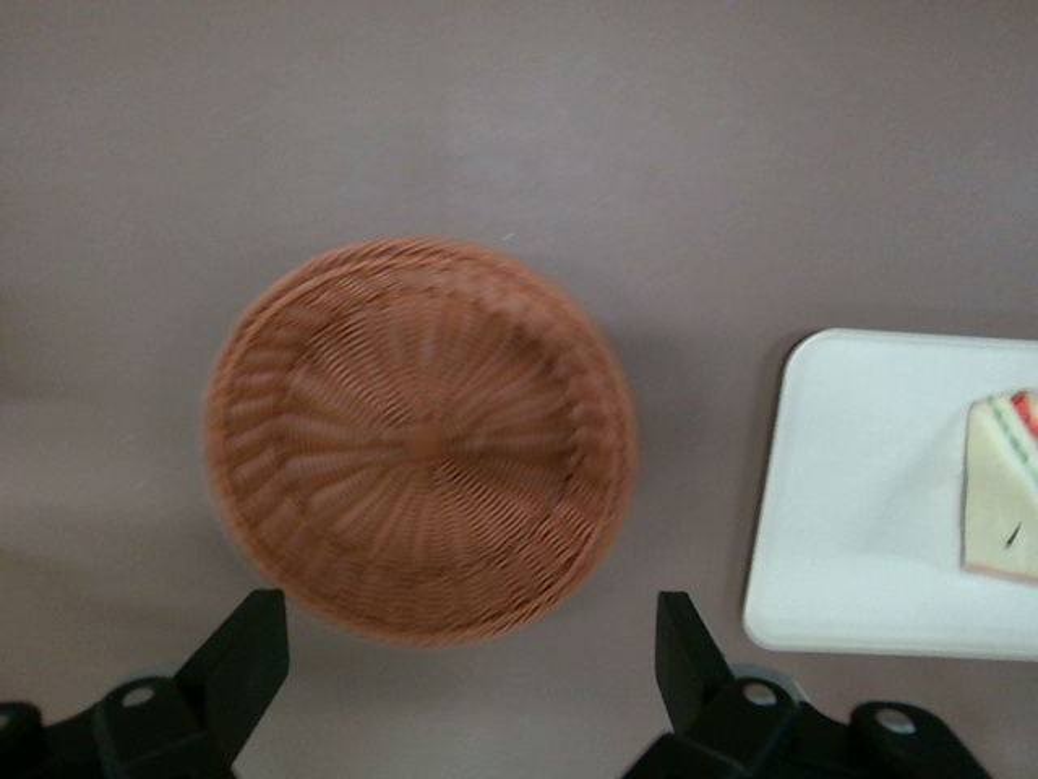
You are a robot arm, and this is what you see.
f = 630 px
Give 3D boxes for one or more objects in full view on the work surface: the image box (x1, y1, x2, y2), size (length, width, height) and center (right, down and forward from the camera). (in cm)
1. brown wicker basket: [206, 239, 636, 646]; [28.2, 27.9, 6.0]; [-6.7, 4.1, 45.1] cm

